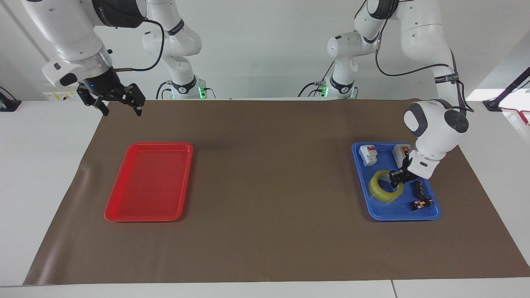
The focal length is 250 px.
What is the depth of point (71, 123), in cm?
113.9
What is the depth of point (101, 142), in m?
1.081
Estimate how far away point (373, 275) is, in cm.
79.4
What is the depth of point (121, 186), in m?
0.944
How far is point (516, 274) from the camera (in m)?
0.814
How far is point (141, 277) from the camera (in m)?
0.785
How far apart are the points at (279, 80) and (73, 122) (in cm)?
132.3
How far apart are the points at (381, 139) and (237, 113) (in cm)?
65.8
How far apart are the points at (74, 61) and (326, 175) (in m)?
0.849
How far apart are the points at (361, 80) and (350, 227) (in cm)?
142.1
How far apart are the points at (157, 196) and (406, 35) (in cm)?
98.3
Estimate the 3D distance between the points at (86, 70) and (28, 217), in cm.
69.7
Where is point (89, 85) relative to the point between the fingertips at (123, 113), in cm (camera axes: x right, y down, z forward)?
0.0, -4.3, -13.8
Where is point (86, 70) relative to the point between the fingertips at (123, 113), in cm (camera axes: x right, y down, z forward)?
2.6, -6.5, -18.3
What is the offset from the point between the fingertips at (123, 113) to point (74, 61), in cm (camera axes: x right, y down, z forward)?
1.6, -7.7, -20.4
